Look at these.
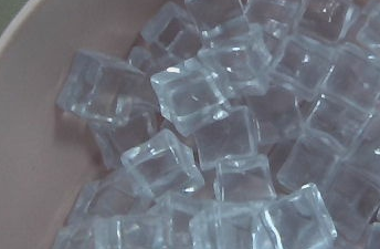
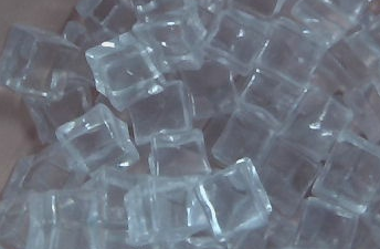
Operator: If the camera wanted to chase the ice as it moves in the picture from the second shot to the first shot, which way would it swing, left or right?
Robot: Right.
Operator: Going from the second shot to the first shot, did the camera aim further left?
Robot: Yes.
